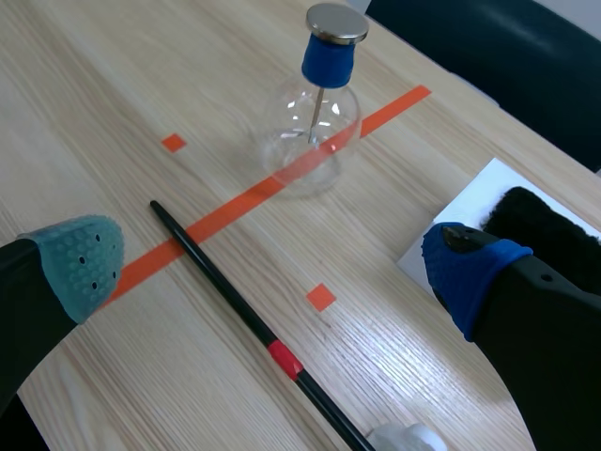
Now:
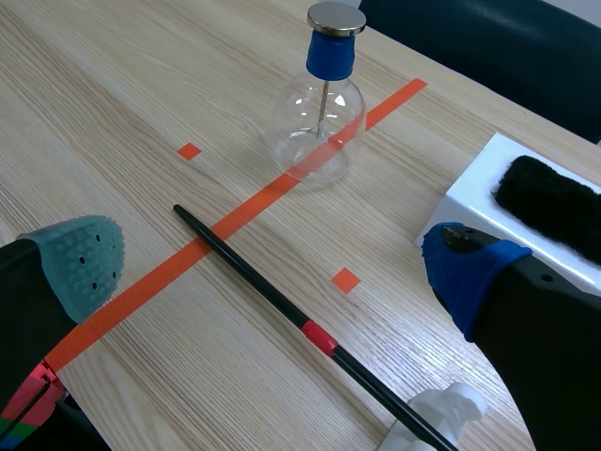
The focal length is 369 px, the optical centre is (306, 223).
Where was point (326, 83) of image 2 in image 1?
[321, 89]
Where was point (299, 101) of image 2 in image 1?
[291, 105]
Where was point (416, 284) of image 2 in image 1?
[393, 307]
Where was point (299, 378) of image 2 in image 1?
[260, 397]
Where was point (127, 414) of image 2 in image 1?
[76, 423]
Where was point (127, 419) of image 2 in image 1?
[76, 428]
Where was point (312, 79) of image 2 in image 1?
[306, 84]
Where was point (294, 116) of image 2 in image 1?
[285, 118]
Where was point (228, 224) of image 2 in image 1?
[205, 225]
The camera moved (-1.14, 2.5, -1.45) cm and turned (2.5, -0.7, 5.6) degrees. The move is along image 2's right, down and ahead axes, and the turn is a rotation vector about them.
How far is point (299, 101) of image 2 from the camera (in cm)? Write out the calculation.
Match in image 1: (291, 105)
Lens distortion: small
Corrected for the turn = (291, 105) rotated by (-2.5, 0.7, -5.6) degrees = (285, 124)
Disparity in y = 124 - 101 = 23 px
Pixels from centre = 124 - 223 = -99 px
Depth = (focal length * move down - pixels from centre * move ahead) / disparity = (369 * 2.5 - (-99) * (-1.45)) / 23 = (922.5 - 143.55) / 23 = 778.95 / 23 = 33.9 cm
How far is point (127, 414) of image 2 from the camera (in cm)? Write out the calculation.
Match in image 1: (76, 423)
Lens distortion: small
Corrected for the turn = (76, 423) rotated by (-2.5, 0.7, -5.6) degrees = (98, 465)
Disparity in y = 465 - 414 = 51 px
Pixels from centre = 465 - 223 = 242 px
Depth = (focal length * move down - pixels from centre * move ahead) / disparity = (369 * 2.5 - 242 * (-1.45)) / 51 = (922.5 - (-350.9)) / 51 = 1273.4 / 51 = 25.0 cm
